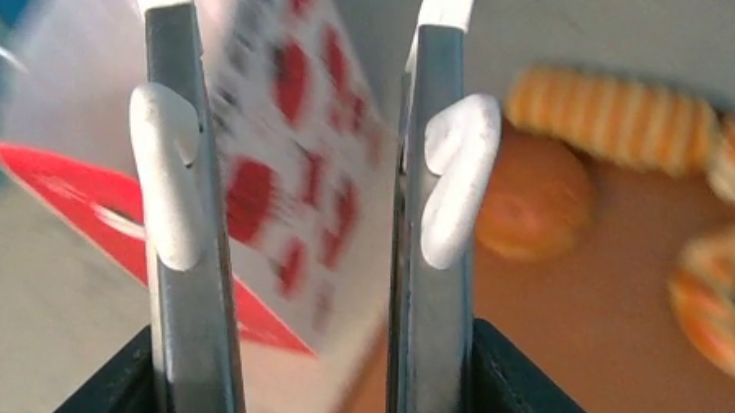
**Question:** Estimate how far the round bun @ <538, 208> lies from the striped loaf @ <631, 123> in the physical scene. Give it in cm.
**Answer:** ~9.8 cm

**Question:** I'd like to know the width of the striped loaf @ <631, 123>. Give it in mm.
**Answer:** ~60 mm

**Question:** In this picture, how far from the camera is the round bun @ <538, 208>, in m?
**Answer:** ~0.442 m

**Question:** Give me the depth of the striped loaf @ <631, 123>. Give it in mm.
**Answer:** ~463 mm

